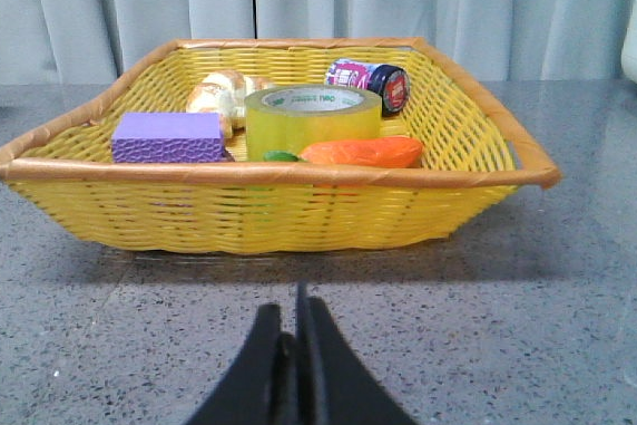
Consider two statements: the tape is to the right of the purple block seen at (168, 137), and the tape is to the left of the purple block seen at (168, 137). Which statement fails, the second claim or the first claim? The second claim
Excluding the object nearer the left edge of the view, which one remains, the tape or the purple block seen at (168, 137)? The tape
